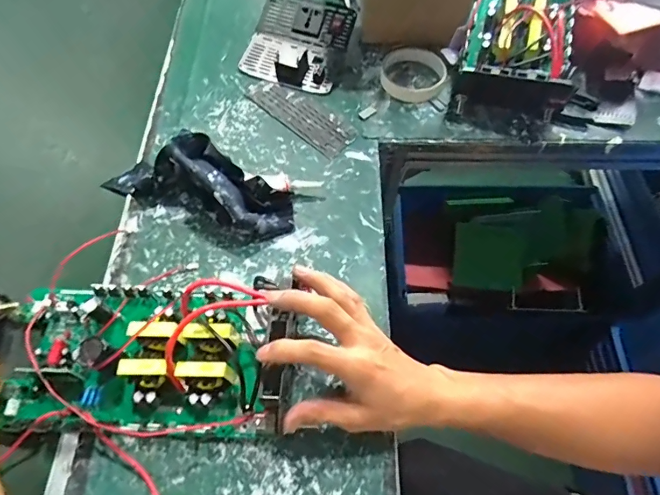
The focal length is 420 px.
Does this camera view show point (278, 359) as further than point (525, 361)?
No

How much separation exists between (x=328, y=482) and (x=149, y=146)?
0.419 m

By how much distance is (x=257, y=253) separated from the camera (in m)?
0.445

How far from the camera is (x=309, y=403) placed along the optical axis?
0.329 meters

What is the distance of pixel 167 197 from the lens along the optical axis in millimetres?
474

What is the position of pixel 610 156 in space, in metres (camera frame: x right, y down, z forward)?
(0.368, -0.119, 0.550)

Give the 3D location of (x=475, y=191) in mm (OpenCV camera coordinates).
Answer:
(386, -149, 1109)

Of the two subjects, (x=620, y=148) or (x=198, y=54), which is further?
(x=198, y=54)

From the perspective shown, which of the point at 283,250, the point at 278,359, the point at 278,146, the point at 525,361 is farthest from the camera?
the point at 525,361

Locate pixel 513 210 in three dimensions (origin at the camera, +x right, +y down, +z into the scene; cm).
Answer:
(46.4, -9.3, 105.7)

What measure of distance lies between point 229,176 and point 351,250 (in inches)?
5.88

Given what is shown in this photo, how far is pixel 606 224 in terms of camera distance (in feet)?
3.393

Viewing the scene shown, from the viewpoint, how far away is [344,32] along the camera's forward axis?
57.8 cm

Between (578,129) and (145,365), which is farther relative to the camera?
(578,129)

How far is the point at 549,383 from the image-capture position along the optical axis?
0.383 meters

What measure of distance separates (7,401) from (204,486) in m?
0.191

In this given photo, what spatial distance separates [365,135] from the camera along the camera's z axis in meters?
0.524

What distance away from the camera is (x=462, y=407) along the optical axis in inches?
13.67

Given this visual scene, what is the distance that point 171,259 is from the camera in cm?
43.9

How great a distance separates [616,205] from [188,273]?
1.180 metres

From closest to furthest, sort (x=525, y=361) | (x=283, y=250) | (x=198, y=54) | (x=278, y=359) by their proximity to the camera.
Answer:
(x=278, y=359) < (x=283, y=250) < (x=198, y=54) < (x=525, y=361)

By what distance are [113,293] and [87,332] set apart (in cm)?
4.2

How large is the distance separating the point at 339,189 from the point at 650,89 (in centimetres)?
43.9
